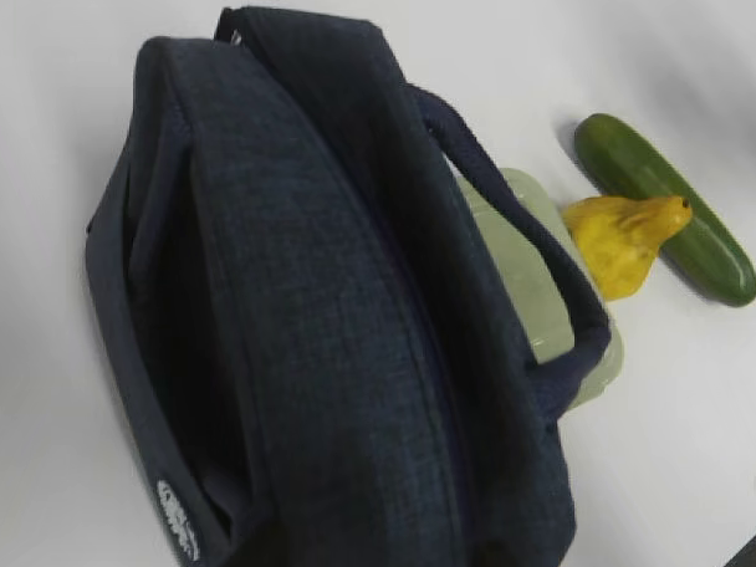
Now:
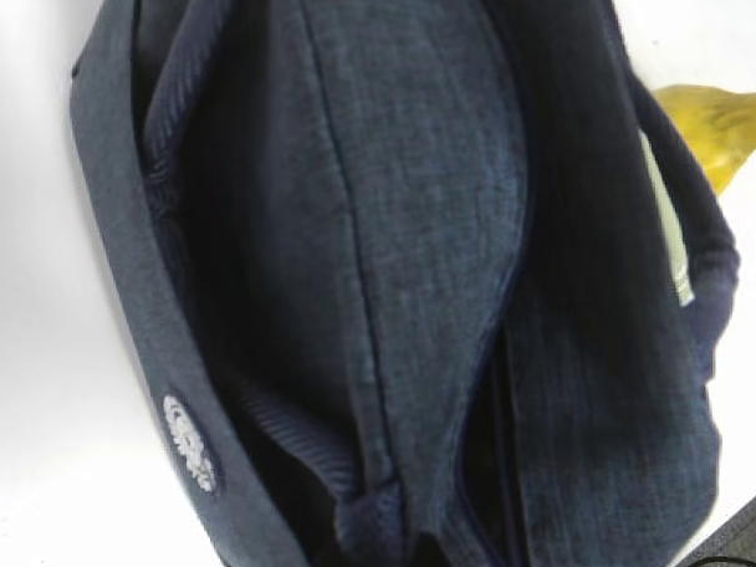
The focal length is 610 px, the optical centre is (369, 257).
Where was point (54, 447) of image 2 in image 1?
[65, 533]
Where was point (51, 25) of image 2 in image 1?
[73, 178]
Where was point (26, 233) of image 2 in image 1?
[48, 346]
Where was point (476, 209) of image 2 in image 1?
[358, 289]
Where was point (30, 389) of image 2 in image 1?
[46, 481]
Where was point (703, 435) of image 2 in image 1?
[559, 455]
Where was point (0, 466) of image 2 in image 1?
[19, 552]
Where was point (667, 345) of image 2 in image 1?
[523, 384]
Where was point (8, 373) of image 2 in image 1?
[28, 468]
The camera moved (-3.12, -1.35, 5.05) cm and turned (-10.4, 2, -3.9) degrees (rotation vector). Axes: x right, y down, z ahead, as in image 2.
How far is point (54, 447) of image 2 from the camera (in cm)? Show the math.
In image 1: (65, 533)
Lens distortion: small
Corrected for the turn = (65, 533) rotated by (10.4, -2, 3.9) degrees = (43, 392)
Shift in y = 392 − 447 = -55 px
Pixels from centre = 392 − 257 = 135 px
Depth = (focal length × move down − pixels from centre × move ahead) ÷ shift = (610 × (-1.35) − 135 × 5.05) ÷ (-55) = (-823.5 − 681.75) ÷ (-55) = -1505.25 ÷ (-55) = 27.4 cm
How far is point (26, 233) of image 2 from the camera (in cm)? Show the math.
In image 1: (48, 346)
Lens distortion: small
Corrected for the turn = (48, 346) rotated by (10.4, -2, 3.9) degrees = (21, 212)
Shift in y = 212 − 233 = -21 px
Pixels from centre = 212 − 257 = -45 px
Depth = (focal length × move down − pixels from centre × move ahead) ÷ shift = (610 × (-1.35) − (-45) × 5.05) ÷ (-21) = (-823.5 − (-227.25)) ÷ (-21) = -596.25 ÷ (-21) = 28.4 cm
